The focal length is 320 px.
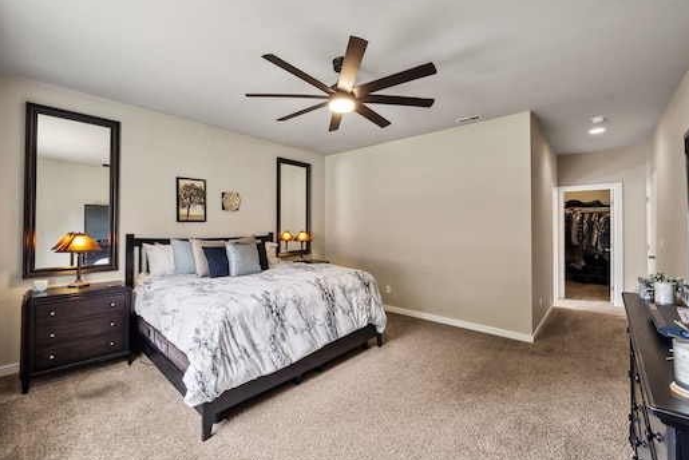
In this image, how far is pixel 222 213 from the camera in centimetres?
444

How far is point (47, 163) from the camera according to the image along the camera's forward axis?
9.84 ft

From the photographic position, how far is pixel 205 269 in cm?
353

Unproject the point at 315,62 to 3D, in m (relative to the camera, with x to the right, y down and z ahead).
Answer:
(-0.25, -1.39, 2.58)

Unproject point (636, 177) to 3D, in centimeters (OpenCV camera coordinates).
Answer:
(470, -87, 530)

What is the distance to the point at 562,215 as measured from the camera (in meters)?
5.92

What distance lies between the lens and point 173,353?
2519 millimetres

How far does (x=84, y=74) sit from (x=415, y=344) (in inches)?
167

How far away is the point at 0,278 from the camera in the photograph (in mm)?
2804

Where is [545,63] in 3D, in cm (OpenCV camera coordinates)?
(164, -138, 263)

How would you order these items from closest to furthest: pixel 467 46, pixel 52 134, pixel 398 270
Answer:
1. pixel 467 46
2. pixel 52 134
3. pixel 398 270

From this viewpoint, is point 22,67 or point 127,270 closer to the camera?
point 22,67

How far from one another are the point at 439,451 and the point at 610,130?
185 inches

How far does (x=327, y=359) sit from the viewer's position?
2.99 metres

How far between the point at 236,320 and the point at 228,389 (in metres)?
0.46

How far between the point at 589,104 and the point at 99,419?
5256 mm

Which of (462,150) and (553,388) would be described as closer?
(553,388)

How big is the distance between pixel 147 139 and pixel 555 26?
13.2 feet

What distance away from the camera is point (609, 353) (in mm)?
3469

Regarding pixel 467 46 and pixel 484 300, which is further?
pixel 484 300

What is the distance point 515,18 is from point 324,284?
2510mm

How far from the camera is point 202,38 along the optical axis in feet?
7.40

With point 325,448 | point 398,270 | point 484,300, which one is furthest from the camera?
point 398,270
